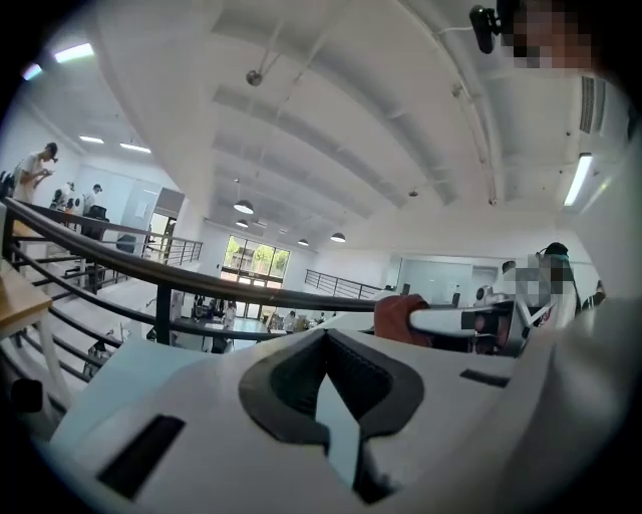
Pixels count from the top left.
Give a pixel on the cloth, and its distance along the optical axis in centimeters.
Answer:
x=397, y=317, 17 cm
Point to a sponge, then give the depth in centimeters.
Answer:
sponge not visible
